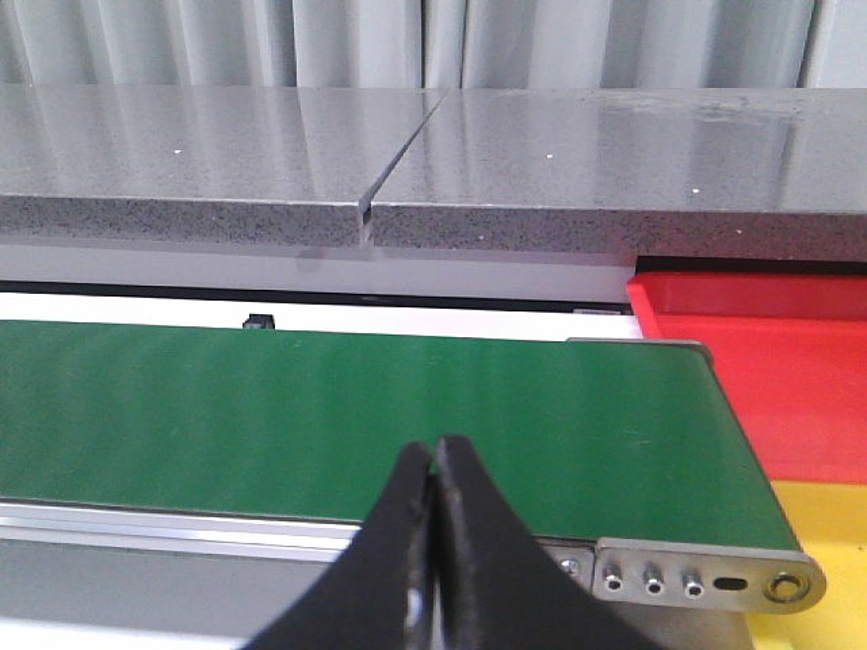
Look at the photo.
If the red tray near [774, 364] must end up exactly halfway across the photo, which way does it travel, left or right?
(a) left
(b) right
(a) left
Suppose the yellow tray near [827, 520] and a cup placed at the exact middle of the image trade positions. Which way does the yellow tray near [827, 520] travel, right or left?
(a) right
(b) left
(b) left
